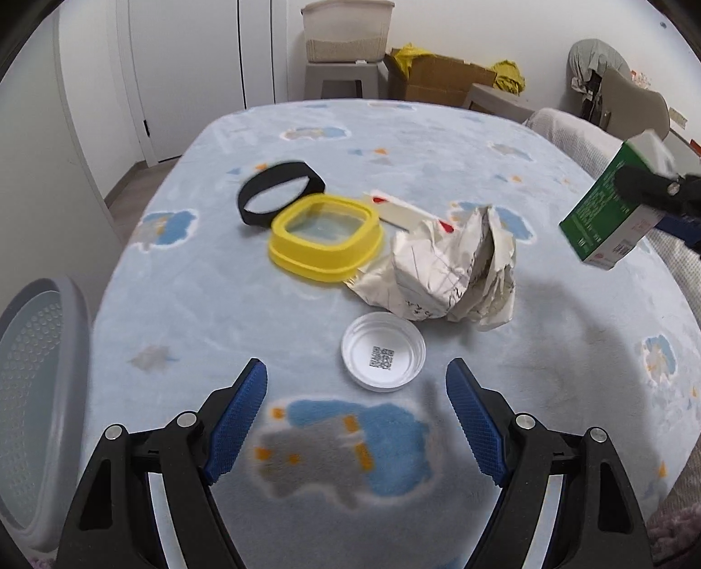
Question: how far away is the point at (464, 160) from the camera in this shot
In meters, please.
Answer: About 0.296 meters

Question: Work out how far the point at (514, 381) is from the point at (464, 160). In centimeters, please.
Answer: About 26.9 centimeters

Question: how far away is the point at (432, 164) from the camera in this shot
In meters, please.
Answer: About 0.277 meters

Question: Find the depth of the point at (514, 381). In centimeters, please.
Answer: About 12.8 centimeters

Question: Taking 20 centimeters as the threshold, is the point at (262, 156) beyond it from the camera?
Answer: Yes

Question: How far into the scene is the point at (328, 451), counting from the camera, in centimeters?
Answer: About 10.7 centimeters

